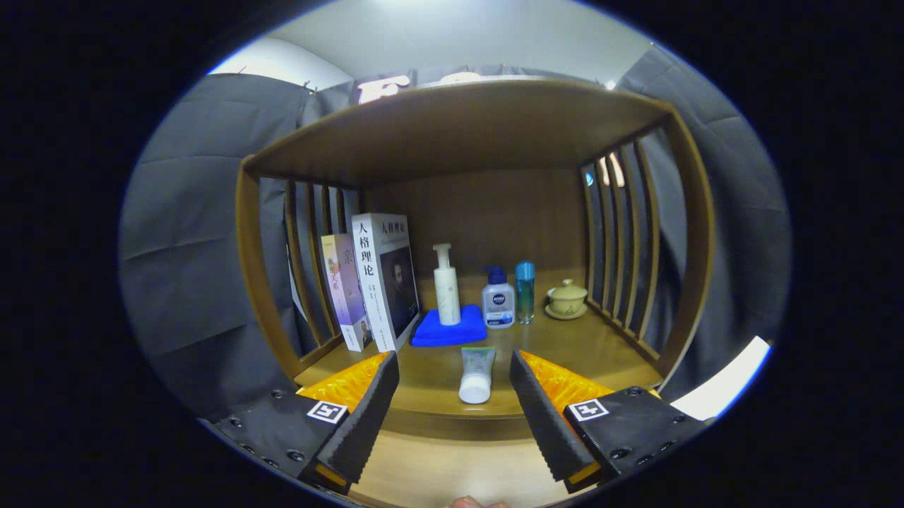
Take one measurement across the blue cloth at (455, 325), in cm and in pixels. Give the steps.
Real span ≈ 12.4 cm
Edge pixels: (415, 331), (482, 322)
Apparent span = √((482 - 415)² + (331 - 322)²) = 68 px
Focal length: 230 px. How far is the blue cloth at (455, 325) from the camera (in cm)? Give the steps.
Depth = focal length · real span / apparent span = 230 · 12.4 / 68 = 41.9 cm
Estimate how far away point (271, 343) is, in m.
0.234
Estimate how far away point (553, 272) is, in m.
0.500
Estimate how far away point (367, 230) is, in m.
0.328
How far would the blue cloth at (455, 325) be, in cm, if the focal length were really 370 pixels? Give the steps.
Depth = focal length · real span / apparent span = 370 · 12.4 / 68 = 67.5 cm
